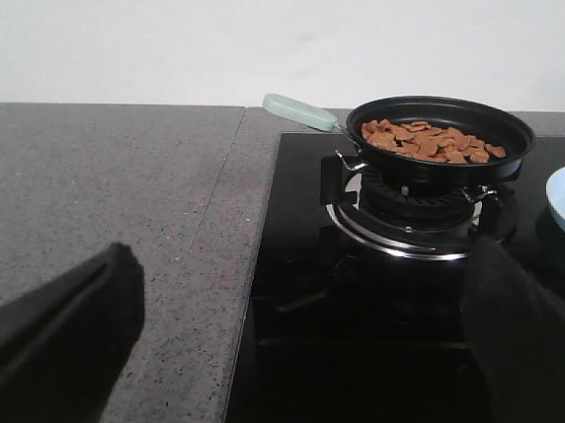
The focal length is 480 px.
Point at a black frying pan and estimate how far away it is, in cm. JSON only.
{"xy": [495, 125], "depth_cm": 47.7}
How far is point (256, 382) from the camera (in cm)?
30.3
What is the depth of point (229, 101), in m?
0.722
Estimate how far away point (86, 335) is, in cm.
7.9
